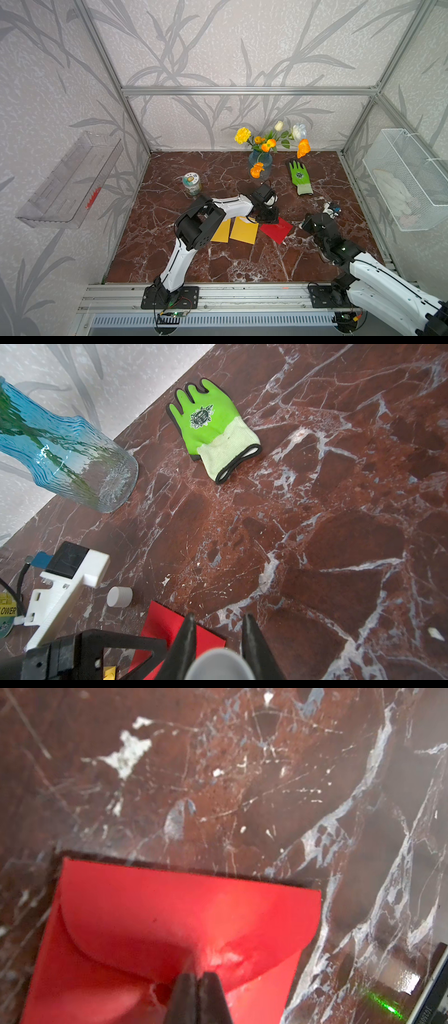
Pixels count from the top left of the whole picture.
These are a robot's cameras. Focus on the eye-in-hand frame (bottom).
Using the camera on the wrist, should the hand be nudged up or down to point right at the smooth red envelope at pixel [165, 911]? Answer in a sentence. In the camera picture, the vertical way to aim at the smooth red envelope at pixel [165, 911] is up.
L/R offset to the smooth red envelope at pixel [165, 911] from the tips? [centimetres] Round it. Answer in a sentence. The arm's lateral step to align the jaws with the smooth red envelope at pixel [165, 911] is 1 centimetre to the left.
